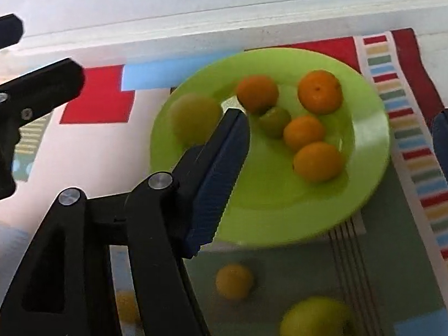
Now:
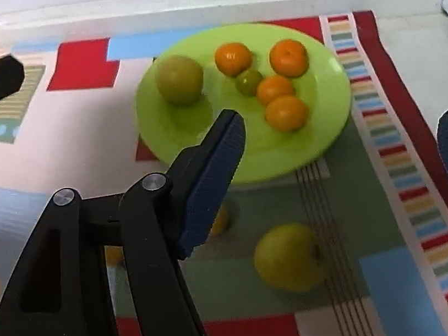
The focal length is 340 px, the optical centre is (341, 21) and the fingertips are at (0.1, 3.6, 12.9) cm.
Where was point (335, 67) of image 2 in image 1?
[372, 100]
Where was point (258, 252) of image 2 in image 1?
[284, 326]
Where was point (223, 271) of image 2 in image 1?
[248, 334]
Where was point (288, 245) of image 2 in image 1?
[316, 326]
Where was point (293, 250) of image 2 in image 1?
[324, 330]
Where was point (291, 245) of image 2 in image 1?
[320, 326]
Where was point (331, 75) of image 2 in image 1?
[368, 111]
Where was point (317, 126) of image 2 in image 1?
[353, 175]
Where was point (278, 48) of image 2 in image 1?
[308, 82]
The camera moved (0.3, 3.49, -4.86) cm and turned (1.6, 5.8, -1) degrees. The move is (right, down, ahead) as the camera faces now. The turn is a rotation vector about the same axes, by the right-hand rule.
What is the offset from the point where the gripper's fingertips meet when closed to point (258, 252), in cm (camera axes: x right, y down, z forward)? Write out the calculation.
In image 1: (284, 326)
Lens distortion: too large to triangulate
Depth ~ 17.6 cm
Right of the camera ~ -5.3 cm
Down from the camera ~ 14.8 cm
From the fingertips = (right, down, depth) - fingertips = (-5.3, 14.8, 17.6) - (0.1, 3.6, 12.9) = (-5.4, 11.2, 4.7) cm
Is that point where the fingertips would close? no
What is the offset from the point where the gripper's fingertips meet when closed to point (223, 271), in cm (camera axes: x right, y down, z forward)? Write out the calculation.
In image 1: (248, 334)
Lens distortion: too large to triangulate
Depth ~ 18.3 cm
Right of the camera ~ -8.4 cm
Down from the camera ~ 17.9 cm
From the fingertips = (right, down, depth) - fingertips = (-8.4, 17.9, 18.3) - (0.1, 3.6, 12.9) = (-8.5, 14.3, 5.4) cm
Is that point where the fingertips would close? no
